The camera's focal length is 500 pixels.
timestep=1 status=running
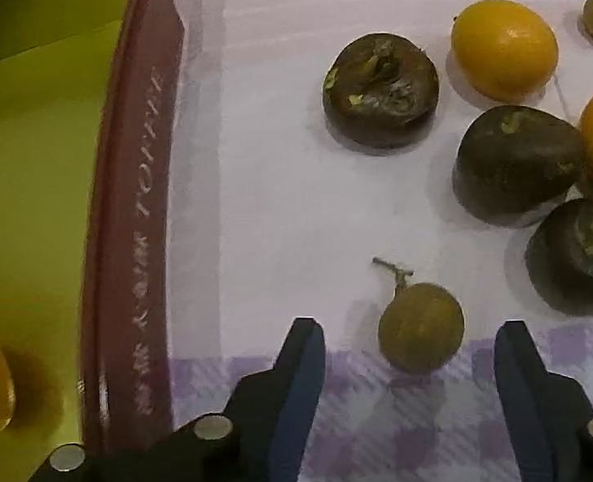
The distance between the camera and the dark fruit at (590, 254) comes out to 128 mm.
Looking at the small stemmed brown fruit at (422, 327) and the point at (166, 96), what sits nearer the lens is the small stemmed brown fruit at (422, 327).
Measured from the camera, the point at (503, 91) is 160 mm away.
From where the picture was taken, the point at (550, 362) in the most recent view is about 138 mm away.
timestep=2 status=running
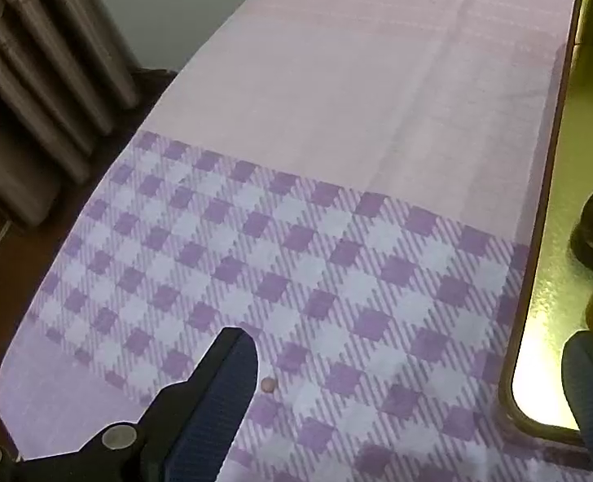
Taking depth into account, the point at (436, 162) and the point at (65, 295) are 215 mm apart.
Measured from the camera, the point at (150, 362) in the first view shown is 148 mm away.
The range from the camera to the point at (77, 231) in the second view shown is 282 mm.
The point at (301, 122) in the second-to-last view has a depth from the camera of 184 mm.
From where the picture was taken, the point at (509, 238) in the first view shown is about 155 mm away.
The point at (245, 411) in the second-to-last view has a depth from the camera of 88 mm.
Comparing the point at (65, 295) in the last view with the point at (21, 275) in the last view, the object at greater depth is the point at (21, 275) in the last view.
